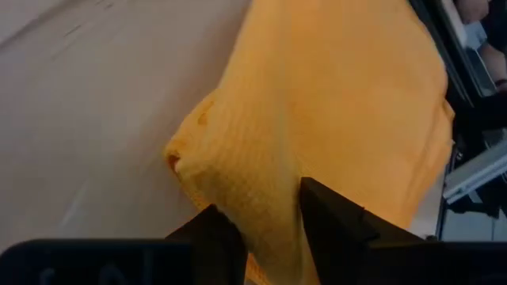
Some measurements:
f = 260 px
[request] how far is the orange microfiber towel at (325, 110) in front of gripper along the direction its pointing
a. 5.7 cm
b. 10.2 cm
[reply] a.
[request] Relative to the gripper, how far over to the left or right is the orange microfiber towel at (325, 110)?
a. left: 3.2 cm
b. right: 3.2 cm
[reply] b.
